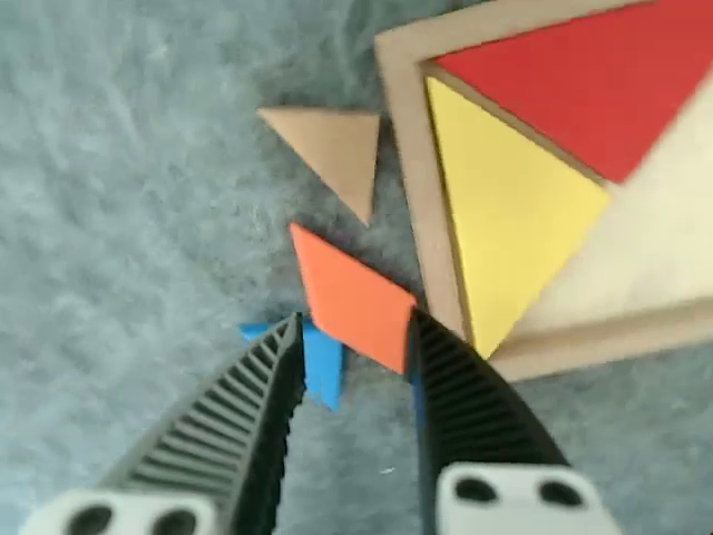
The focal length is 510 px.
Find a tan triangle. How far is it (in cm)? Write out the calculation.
Location: (333, 151)
Edges: (311, 168), (369, 111)
Size in pixels = √((369 − 311)² + (168 − 111)²) = 81 px
Real size ≈ 2.2 cm
Depth = focal length × real size / size in pixels = 510 × 2.2 / 81 = 13.9 cm
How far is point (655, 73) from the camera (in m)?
0.125
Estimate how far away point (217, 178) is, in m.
0.145
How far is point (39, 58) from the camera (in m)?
0.132
